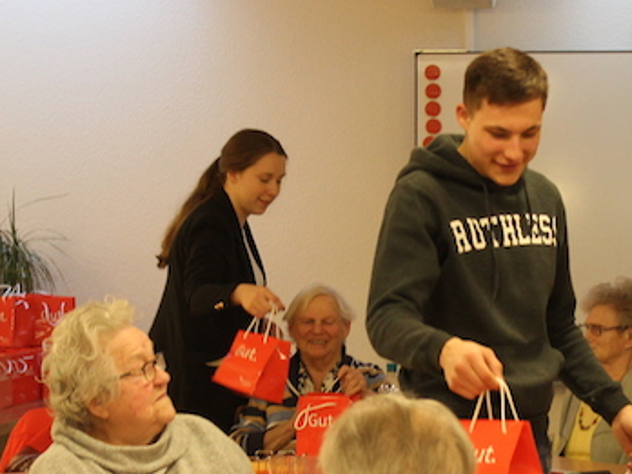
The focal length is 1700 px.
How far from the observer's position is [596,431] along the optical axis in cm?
541

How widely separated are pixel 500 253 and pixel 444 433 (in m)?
1.30

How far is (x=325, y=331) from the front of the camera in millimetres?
5984

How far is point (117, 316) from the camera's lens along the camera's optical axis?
3574 millimetres

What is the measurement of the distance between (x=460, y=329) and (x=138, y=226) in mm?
5009

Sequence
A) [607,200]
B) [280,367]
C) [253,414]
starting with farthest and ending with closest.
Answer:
1. [607,200]
2. [253,414]
3. [280,367]

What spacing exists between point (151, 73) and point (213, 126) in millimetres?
391

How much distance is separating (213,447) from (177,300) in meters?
1.91

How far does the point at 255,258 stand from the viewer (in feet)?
18.9

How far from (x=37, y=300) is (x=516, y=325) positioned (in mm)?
4370

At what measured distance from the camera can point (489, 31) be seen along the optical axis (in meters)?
8.00

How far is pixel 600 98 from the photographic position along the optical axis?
7.65 meters

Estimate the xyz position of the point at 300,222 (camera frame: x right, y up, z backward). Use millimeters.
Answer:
(-73, 69, -8241)

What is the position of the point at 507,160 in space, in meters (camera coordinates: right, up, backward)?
(0.38, 0.15, -3.39)

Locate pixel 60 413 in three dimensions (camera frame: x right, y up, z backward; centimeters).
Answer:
(-52, -36, -347)

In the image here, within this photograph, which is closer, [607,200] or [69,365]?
[69,365]

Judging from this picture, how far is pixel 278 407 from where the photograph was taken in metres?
5.95

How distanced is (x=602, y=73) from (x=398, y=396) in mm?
5492

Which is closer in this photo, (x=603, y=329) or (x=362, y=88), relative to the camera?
(x=603, y=329)

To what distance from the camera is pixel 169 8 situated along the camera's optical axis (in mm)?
8307

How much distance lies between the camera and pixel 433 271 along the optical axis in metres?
3.40

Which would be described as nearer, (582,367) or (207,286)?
(582,367)

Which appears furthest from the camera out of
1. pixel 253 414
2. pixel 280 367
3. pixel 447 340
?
pixel 253 414
